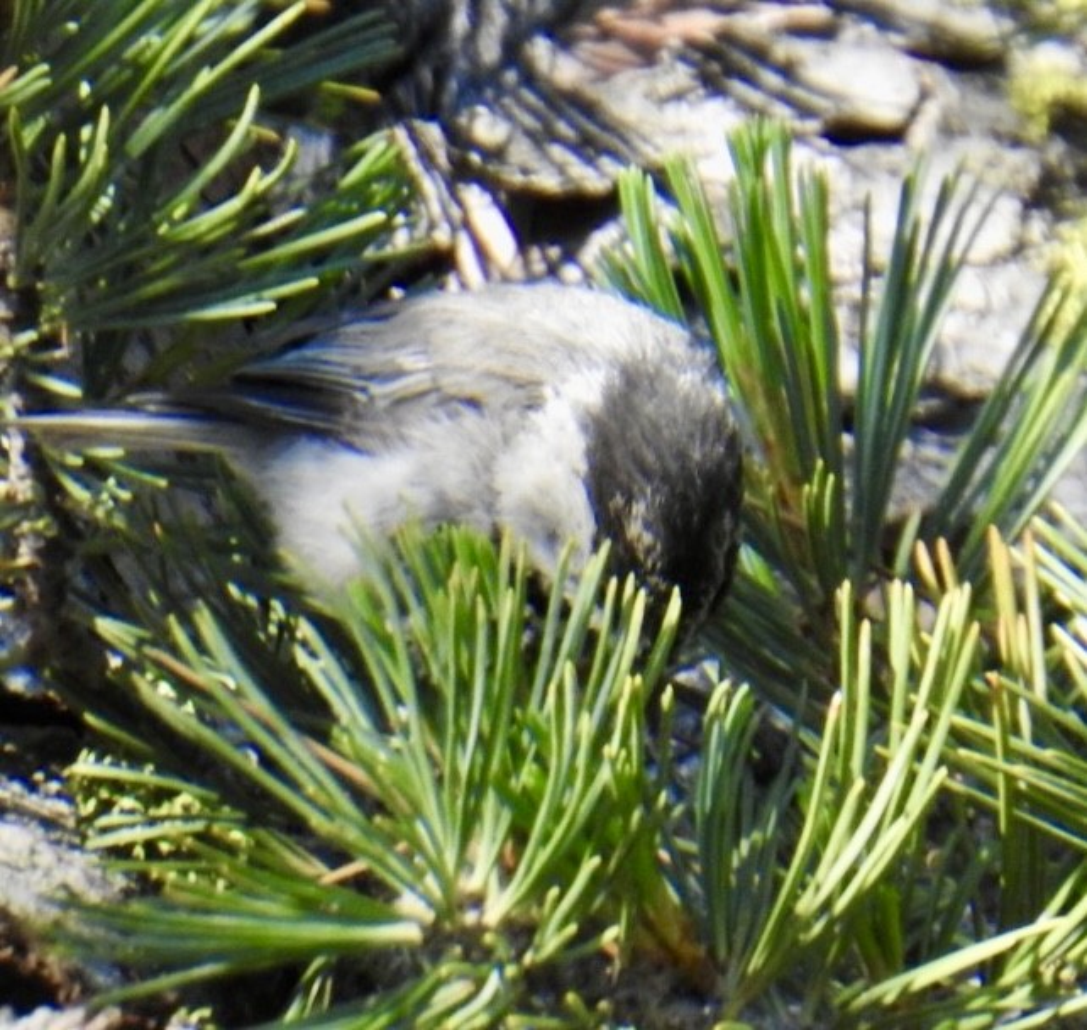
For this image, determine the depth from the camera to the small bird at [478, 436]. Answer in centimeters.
45.7
